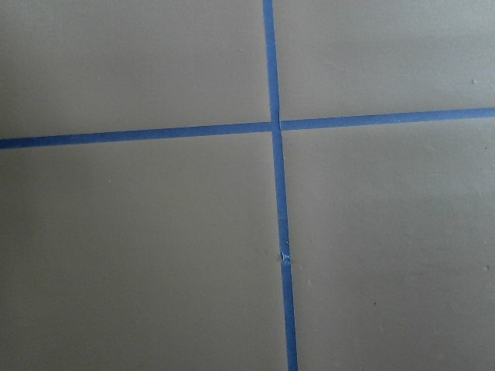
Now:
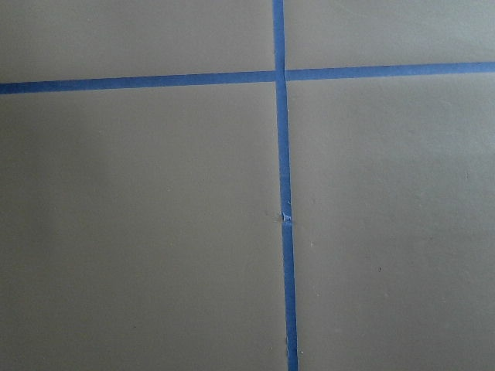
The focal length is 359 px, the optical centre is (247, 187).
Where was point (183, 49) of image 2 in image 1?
[186, 104]
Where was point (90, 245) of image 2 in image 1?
[99, 288]
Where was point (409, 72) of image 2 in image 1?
[394, 120]
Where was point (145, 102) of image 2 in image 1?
[151, 153]
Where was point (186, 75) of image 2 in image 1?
[188, 127]
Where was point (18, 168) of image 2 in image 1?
[32, 216]
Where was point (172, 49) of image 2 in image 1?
[176, 104]
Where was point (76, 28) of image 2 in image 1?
[86, 86]
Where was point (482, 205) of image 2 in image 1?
[467, 241]
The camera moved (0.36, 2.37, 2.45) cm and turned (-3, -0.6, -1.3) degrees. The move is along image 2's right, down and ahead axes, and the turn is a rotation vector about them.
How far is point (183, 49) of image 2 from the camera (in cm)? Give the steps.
Same point in image 1: (186, 104)
Lens distortion: small
Corrected for the turn = (186, 104) rotated by (3, 0.6, 1.3) degrees = (191, 83)
Shift in y = 83 - 49 = 34 px
Pixels from centre = 83 - 187 = -104 px
Depth = (focal length · move down - pixels from centre · move ahead) / shift = (359 · 2.37 - (-104) · 2.45) / 34 = (850.83 - (-254.8)) / 34 = 1105.63 / 34 = 32.5 cm
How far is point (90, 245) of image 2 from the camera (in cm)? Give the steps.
Same point in image 1: (99, 288)
Lens distortion: small
Corrected for the turn = (99, 288) rotated by (3, 0.6, 1.3) degrees = (103, 264)
Shift in y = 264 - 245 = 19 px
Pixels from centre = 264 - 187 = 77 px
Depth = (focal length · move down - pixels from centre · move ahead) / shift = (359 · 2.37 - 77 · 2.45) / 19 = (850.83 - 188.65) / 19 = 662.18 / 19 = 34.9 cm
